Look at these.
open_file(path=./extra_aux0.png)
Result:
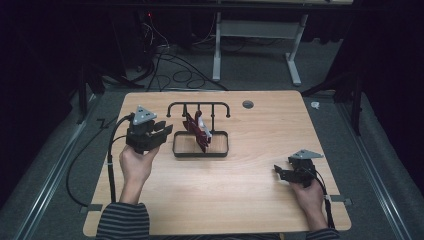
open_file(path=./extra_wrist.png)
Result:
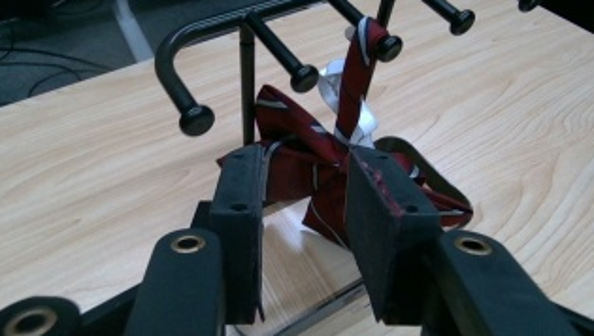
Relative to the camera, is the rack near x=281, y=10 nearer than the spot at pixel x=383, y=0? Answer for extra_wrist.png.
yes
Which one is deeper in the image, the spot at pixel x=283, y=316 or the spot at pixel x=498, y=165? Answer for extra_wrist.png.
spot at pixel x=498, y=165
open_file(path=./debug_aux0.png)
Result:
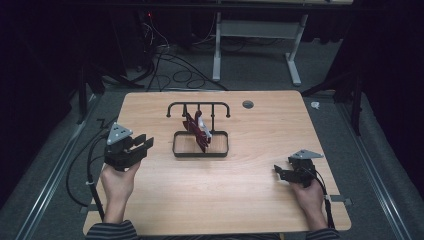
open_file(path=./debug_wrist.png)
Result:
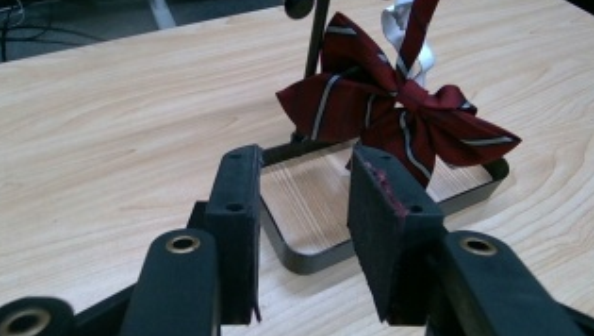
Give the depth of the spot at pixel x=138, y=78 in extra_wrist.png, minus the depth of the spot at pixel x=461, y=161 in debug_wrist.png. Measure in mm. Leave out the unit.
161
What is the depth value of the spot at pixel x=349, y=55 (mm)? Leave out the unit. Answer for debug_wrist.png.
256
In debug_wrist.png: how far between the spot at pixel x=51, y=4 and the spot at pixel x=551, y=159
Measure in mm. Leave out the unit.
1858
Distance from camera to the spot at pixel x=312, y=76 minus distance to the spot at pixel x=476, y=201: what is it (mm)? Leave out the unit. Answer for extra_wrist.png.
-200
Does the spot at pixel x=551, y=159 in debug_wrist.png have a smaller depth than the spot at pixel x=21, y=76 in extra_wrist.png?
yes
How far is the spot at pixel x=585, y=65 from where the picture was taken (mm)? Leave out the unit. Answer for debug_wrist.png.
498
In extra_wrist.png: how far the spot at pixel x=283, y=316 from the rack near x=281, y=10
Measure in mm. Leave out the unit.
197
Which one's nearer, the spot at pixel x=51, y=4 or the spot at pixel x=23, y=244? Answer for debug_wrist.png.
spot at pixel x=23, y=244
